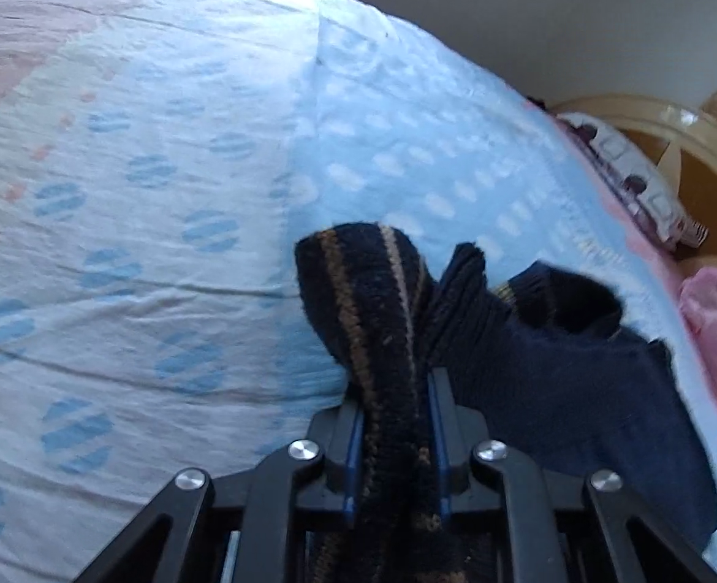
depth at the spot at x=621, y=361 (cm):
25.0
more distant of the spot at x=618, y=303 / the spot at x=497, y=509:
spot at x=618, y=303
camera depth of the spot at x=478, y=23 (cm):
154.7
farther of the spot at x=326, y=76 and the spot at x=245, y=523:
spot at x=326, y=76
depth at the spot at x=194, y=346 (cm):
14.3
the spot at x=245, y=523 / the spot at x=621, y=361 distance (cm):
30.5
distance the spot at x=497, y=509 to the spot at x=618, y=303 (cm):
28.9
